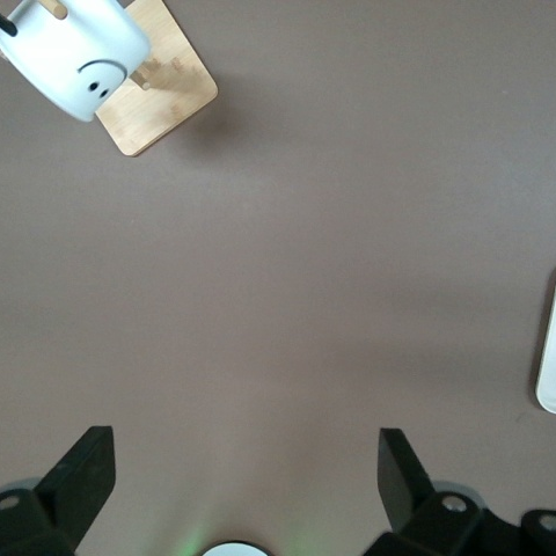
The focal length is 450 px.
Q1. Say whether I should move up or down, in my camera's view, to point at the black handle @ (5, 26).
1. down
2. up
A1. 2. up

Q2. The black handle @ (5, 26) — left of the gripper or not?
1. Yes
2. No
A2. 1. Yes

Q3. tcp to the black handle @ (5, 26) along the approach axis, how far
1. 30.5 centimetres
2. 17.1 centimetres
3. 9.5 centimetres
A3. 2. 17.1 centimetres

